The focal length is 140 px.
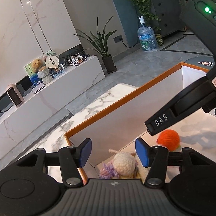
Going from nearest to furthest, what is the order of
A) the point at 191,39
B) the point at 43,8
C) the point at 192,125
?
the point at 192,125 < the point at 43,8 < the point at 191,39

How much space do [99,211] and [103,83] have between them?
5.141ft

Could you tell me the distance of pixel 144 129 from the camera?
0.978ft

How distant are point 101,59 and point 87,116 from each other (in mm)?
1510

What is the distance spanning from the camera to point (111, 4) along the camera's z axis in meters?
1.641

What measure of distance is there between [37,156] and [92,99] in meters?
1.312

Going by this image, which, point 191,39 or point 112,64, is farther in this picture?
point 191,39

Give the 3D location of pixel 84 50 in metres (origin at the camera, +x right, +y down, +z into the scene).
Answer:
(-0.307, -0.752, 1.686)

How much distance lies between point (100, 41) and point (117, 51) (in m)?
0.543

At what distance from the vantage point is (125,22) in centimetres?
188.7

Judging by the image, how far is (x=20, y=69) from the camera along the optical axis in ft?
4.180

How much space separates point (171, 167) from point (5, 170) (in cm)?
24.6

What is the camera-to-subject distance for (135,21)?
6.471 ft

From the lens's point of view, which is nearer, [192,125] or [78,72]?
[192,125]

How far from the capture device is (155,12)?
176.3 centimetres

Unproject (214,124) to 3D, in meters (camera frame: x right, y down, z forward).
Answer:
(0.237, 0.036, 0.238)

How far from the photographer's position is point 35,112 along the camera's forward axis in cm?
128.2

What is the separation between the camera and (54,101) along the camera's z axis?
1.384 metres

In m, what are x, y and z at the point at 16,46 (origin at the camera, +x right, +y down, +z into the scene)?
(-1.017, -0.671, 1.156)

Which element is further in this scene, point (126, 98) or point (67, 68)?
point (67, 68)

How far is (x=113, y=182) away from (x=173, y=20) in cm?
299.9

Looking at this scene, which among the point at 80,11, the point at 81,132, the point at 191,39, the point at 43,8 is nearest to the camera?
the point at 81,132

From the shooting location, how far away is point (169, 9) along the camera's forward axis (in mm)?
1933
